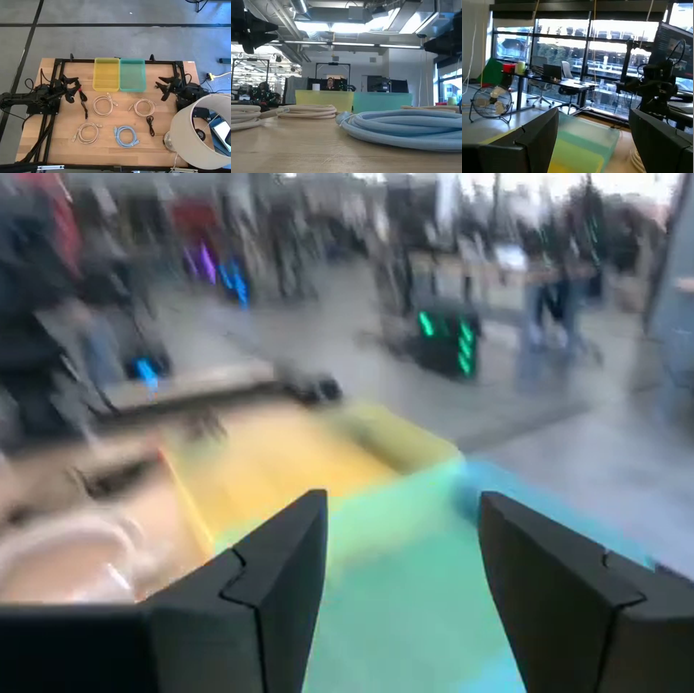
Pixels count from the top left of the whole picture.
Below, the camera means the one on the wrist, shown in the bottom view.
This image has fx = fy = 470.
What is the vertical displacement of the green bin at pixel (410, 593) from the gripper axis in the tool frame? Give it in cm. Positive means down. 19.3
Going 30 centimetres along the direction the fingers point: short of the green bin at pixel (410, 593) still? No
